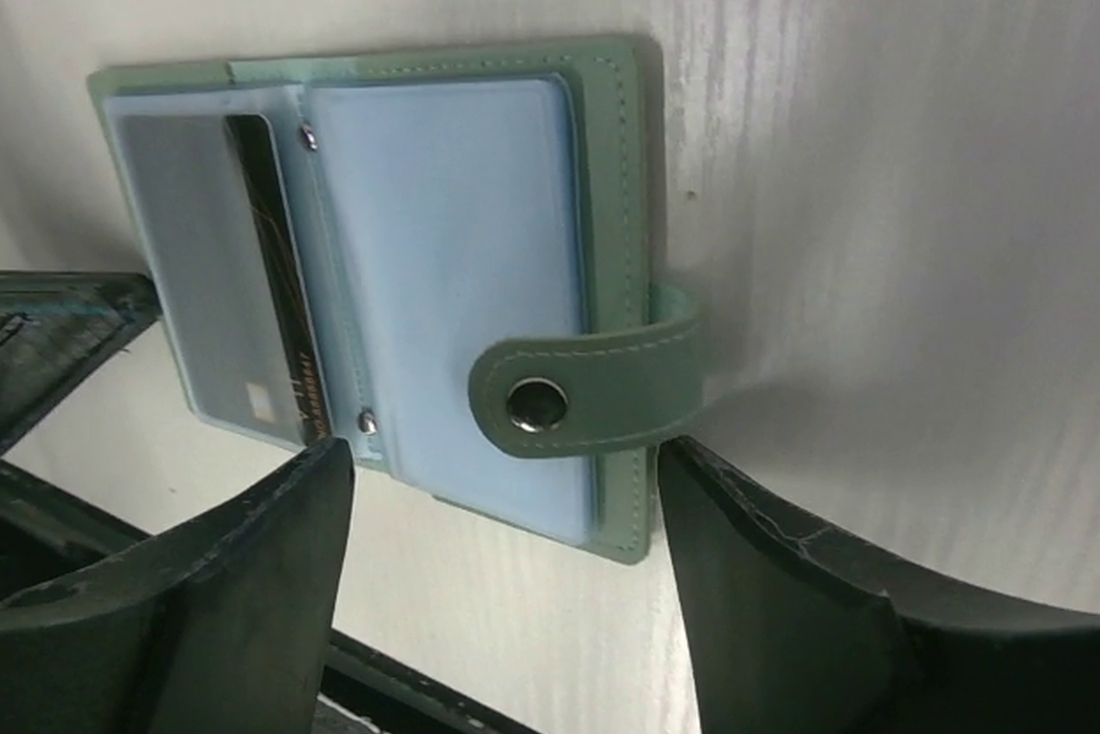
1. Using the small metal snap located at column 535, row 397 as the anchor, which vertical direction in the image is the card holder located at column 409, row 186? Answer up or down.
up
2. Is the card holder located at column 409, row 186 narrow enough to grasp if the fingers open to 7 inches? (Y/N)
Y
